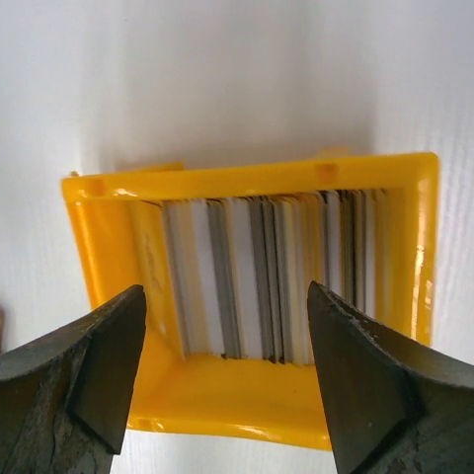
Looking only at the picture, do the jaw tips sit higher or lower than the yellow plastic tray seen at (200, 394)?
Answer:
higher
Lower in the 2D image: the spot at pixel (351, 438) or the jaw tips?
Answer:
the spot at pixel (351, 438)
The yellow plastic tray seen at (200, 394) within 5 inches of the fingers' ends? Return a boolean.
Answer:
true
